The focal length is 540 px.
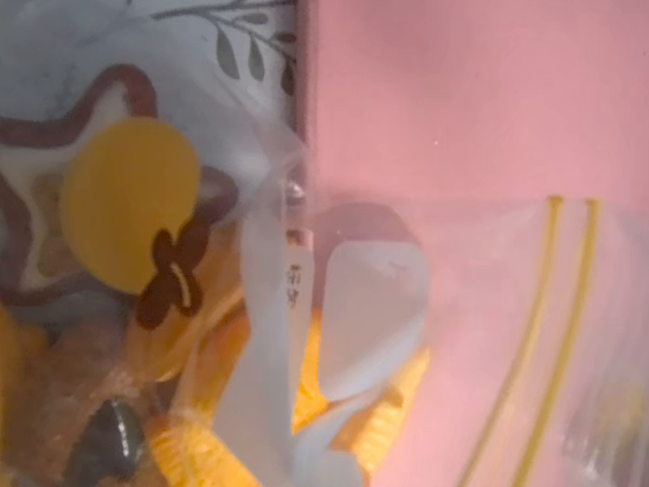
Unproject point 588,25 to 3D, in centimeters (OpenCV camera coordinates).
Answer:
(8.5, -6.4, 17.9)

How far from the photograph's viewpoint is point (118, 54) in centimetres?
12.2

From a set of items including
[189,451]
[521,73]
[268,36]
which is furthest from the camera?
[521,73]

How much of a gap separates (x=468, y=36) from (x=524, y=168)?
43 millimetres

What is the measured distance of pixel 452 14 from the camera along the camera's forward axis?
6.12 inches

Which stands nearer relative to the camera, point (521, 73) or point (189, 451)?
point (189, 451)

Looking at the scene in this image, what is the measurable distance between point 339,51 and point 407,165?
0.03 m

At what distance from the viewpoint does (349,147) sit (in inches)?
5.78

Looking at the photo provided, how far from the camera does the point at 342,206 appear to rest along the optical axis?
0.484 feet

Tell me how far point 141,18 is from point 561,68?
125 millimetres

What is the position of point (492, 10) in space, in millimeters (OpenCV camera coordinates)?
(48, -60, 161)

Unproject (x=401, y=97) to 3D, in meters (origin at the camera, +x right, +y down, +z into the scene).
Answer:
(0.021, -0.036, 0.151)

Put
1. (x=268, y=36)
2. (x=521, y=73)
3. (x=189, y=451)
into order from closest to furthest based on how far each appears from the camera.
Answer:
(x=189, y=451), (x=268, y=36), (x=521, y=73)

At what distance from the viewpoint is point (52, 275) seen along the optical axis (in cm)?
12.1

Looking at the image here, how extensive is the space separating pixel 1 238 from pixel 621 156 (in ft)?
0.63

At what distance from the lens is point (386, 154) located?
0.498 ft

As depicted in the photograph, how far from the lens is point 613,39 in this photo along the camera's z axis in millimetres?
185

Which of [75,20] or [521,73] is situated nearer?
[75,20]

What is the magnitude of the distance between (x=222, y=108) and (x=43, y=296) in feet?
0.18

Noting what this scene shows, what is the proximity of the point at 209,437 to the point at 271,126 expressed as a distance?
2.80 inches

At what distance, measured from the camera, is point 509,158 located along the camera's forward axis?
6.77 inches

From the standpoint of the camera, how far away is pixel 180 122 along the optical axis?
12.9cm
